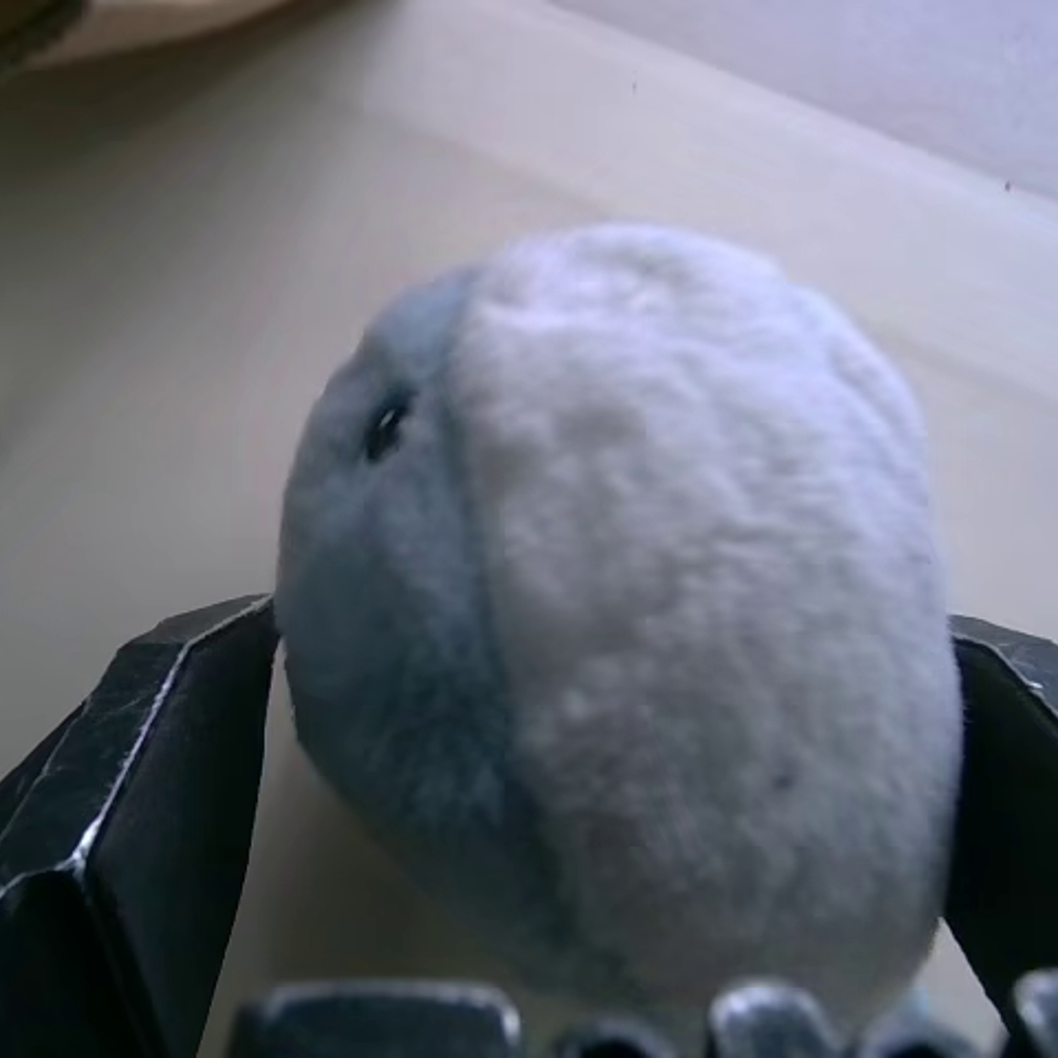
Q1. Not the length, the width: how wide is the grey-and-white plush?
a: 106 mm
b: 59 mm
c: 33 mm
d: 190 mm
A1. b

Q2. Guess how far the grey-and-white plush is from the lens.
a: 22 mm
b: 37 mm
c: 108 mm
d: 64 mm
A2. d

